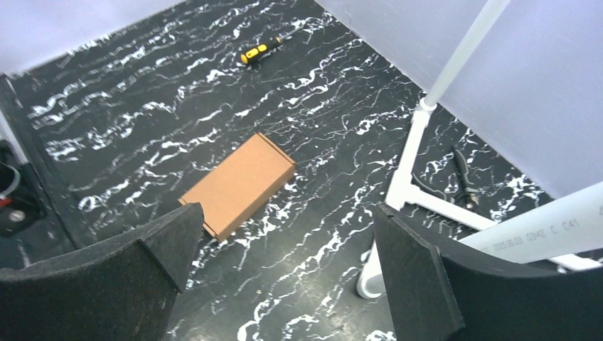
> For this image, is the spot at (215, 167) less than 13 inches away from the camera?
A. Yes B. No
B. No
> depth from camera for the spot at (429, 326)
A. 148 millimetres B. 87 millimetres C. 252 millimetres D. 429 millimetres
B. 87 millimetres
